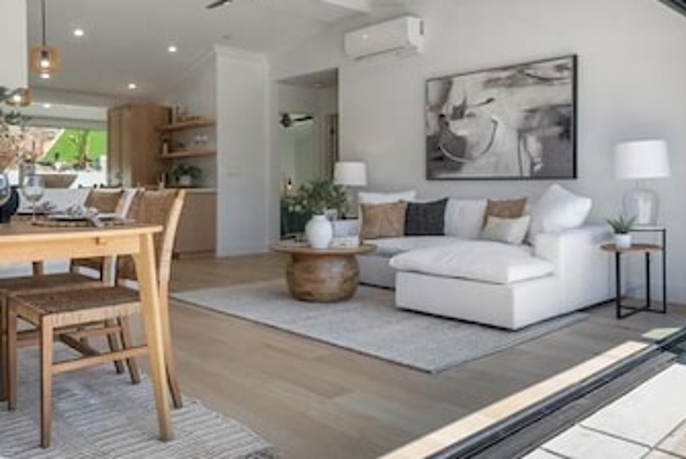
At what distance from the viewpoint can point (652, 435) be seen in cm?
232

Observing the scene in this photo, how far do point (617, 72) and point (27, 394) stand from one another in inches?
191

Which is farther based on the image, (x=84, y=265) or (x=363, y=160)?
(x=363, y=160)

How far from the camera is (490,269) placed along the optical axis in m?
3.85

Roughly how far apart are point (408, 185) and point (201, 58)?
11.2 ft

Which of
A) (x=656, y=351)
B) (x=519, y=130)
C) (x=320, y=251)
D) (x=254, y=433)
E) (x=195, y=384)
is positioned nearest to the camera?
(x=254, y=433)

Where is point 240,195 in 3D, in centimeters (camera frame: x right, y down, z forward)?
(-142, -47, 798)

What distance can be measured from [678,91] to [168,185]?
6.23 m

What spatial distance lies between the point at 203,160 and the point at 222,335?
16.1ft

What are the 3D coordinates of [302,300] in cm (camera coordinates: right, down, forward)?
(-33, 55, 465)

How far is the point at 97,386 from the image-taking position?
2731 mm

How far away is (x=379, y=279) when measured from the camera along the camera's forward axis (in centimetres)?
544

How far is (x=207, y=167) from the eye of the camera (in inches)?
316

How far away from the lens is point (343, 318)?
4.09 meters

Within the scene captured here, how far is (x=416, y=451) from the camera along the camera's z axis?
6.95ft

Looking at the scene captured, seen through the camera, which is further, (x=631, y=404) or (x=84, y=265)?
(x=84, y=265)

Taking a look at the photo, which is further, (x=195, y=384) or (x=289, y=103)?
(x=289, y=103)

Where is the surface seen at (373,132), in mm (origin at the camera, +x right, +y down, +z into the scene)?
(348, -1166, 7022)

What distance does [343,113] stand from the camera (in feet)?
23.9

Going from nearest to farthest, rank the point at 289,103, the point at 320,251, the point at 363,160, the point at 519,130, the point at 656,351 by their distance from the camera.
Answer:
the point at 656,351 < the point at 320,251 < the point at 519,130 < the point at 363,160 < the point at 289,103

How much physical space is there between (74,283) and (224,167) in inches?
205

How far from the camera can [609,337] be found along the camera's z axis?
3.68m

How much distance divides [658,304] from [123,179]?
23.7 ft
